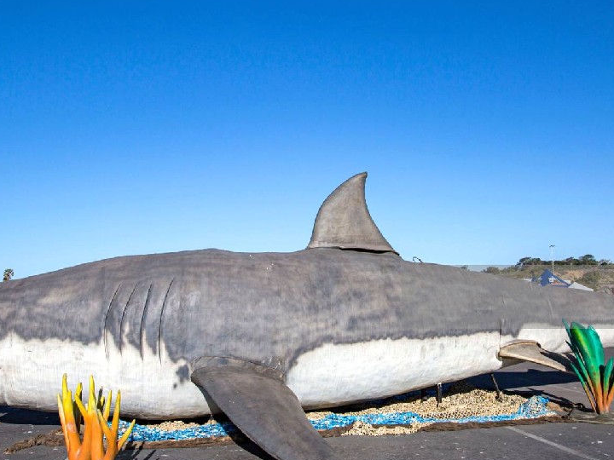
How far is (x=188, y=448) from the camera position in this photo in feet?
21.5

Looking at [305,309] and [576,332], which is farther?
[576,332]

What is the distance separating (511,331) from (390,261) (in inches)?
75.5

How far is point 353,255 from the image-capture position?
25.6 feet

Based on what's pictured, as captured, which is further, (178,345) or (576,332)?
(576,332)

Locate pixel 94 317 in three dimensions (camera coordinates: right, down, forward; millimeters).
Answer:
(-2315, 952, 6293)

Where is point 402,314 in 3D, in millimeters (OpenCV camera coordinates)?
(1169, 1046, 7232)

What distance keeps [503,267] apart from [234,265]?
72456mm

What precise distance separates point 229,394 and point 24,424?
167 inches

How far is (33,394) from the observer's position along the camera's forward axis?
244 inches

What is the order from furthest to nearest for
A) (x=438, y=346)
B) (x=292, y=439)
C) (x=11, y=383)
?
(x=438, y=346)
(x=11, y=383)
(x=292, y=439)

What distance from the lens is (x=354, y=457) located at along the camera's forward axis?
6247mm

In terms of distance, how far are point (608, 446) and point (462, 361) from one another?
1.82 m

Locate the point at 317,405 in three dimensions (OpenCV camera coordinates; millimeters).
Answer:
(123, 2085, 6984)

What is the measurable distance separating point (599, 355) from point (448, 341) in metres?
2.17

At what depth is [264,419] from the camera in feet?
17.0

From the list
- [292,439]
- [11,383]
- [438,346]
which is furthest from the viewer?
[438,346]

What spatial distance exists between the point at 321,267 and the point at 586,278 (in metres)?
69.6

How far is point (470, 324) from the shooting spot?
7717 mm

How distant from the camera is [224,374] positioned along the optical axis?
19.6 ft

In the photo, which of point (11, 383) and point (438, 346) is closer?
point (11, 383)

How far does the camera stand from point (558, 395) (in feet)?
33.2

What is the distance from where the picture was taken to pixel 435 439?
7045 mm
